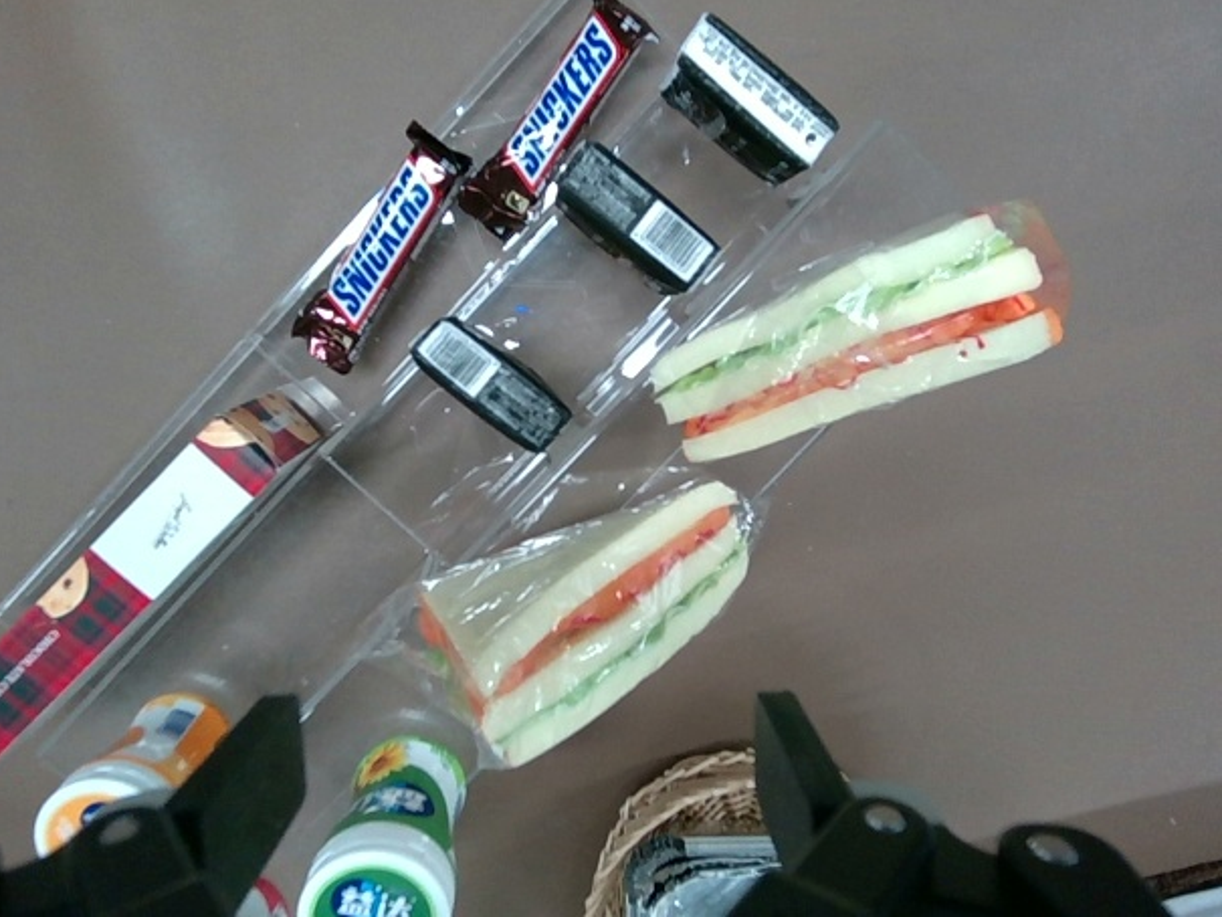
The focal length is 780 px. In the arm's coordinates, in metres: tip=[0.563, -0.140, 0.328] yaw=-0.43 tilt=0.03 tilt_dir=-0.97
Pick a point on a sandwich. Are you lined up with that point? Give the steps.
Sandwich: pixel (546, 629)
Where the gripper would land: (559, 443)
Error right in the image: about -0.002 m
Error up in the image: about -0.025 m
Image right, in the arm's axes = (cos(yaw), sin(yaw)) = (cos(-0.43), sin(-0.43)) = (0.909, -0.417)
Image up, in the arm's axes = (-sin(yaw), cos(yaw)) = (0.417, 0.909)
Move = error right * image right + error up * image up = -0.002 * (0.909, -0.417) + (-0.025) * (0.417, 0.909) = (-0.012, -0.022) m
Goal = tip + move = (0.563, -0.140) + (-0.012, -0.022) = (0.551, -0.162) m
Distance to move = sqrt((-0.012)^2 + (-0.022)^2) = 0.025 m
Lined up (within 0.02 m)? 0.025 >= 0.02, so no
